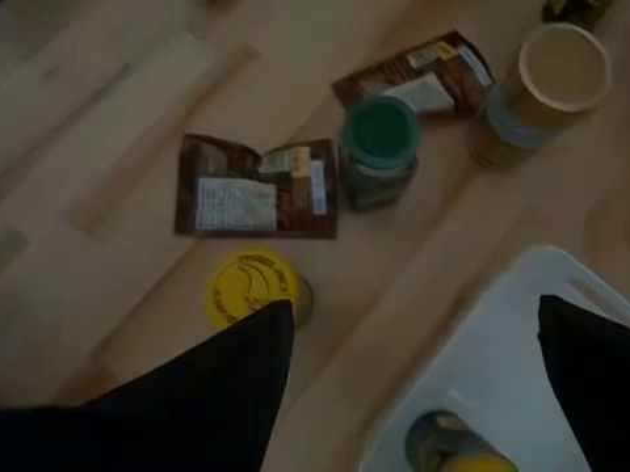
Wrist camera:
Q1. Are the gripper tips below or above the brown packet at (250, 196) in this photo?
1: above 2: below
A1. 2

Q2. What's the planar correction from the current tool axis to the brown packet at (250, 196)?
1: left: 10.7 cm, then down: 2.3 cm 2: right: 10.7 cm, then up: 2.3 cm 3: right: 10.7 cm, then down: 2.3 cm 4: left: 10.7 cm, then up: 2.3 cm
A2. 1

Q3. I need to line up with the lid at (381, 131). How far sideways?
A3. Left: 0.8 cm

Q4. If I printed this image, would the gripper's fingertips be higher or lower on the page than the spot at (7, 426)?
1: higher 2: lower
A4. 1

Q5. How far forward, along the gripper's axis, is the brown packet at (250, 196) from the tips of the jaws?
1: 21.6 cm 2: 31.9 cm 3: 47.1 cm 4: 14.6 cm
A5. 1

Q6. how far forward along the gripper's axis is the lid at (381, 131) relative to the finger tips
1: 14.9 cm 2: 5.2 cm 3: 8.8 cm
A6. 1

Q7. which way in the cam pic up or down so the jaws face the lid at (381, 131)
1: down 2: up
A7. 2

